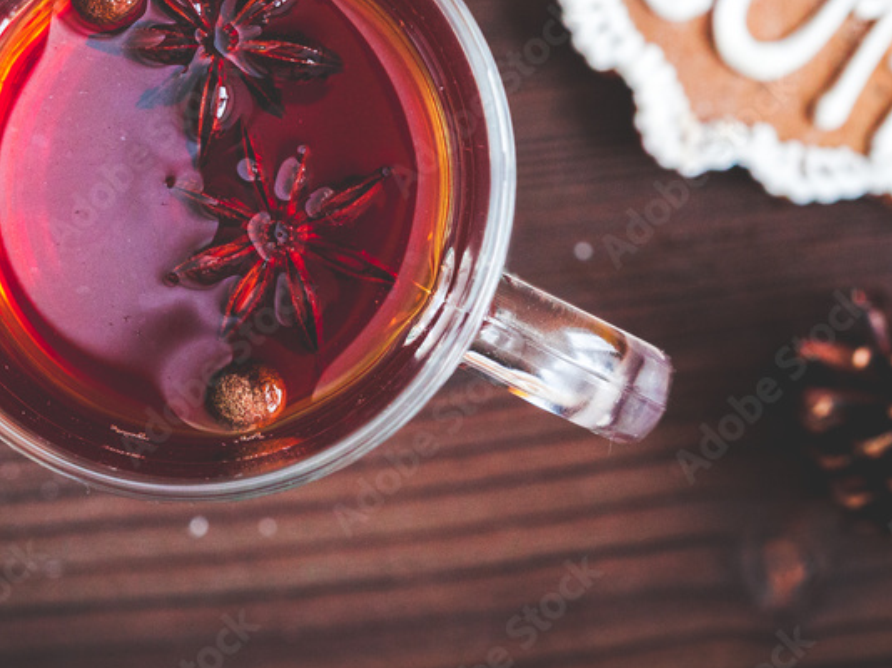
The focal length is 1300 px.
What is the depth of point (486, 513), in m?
0.215
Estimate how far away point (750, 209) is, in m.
0.217
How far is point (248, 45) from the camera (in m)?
0.172
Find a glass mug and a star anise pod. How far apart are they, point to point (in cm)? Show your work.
Glass mug: at (15, 147), depth ≈ 17.2 cm
Star anise pod: at (281, 241), depth ≈ 17.3 cm
Gap across the image ≈ 3.7 cm
Depth gap = 17.3 - 17.2 = 0.1 cm
Straight-line distance = √(gap across the image² + depth gap²) = √(3.7² + 0.1²) = 3.7 cm
